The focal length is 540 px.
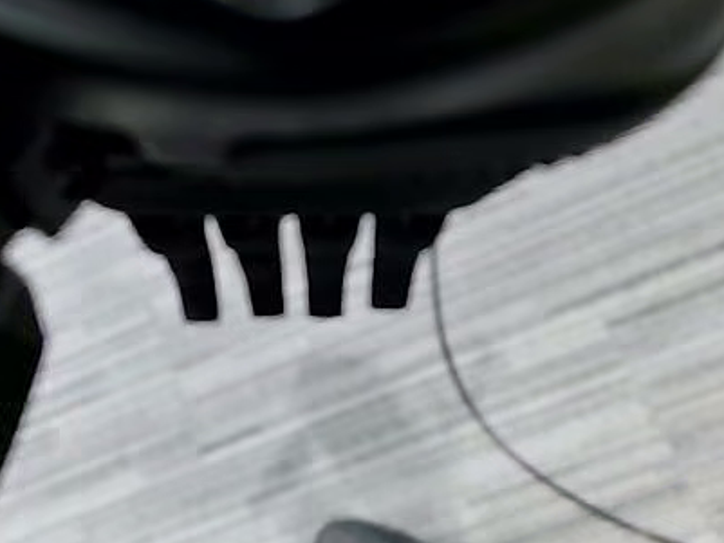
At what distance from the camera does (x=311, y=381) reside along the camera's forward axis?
0.63 meters

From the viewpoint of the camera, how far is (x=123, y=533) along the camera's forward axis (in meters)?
0.63

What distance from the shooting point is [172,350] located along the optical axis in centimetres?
67.4

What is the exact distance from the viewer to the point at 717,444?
0.57 m

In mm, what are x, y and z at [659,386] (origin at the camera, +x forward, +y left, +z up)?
(588, -307, -122)

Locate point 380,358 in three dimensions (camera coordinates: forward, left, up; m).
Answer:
(0.620, -0.020, -0.100)

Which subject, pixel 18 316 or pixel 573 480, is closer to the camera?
pixel 18 316

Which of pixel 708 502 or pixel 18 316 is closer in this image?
pixel 18 316

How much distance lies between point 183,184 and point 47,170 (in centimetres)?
1.6

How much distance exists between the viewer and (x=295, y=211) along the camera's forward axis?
0.267 feet

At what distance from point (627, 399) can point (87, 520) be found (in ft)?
2.15

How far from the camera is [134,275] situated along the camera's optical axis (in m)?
0.71

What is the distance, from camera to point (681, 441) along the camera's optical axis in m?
0.58

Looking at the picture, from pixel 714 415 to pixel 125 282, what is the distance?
0.70 meters

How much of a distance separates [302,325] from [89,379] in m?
0.31

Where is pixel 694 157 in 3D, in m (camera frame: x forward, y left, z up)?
(0.627, -0.346, 0.116)

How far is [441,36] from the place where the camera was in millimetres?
49

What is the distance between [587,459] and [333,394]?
28.0 centimetres

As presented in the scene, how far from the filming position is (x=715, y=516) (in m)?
0.56

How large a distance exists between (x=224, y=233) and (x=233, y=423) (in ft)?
1.87
